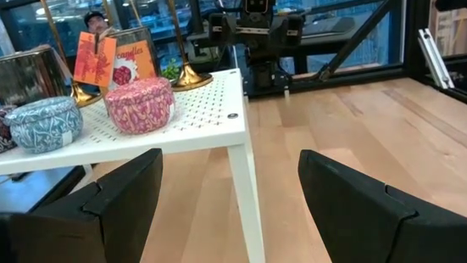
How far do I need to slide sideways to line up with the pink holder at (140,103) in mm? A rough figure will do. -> left: 66 millimetres
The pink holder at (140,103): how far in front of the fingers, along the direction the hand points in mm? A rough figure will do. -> ~128 millimetres
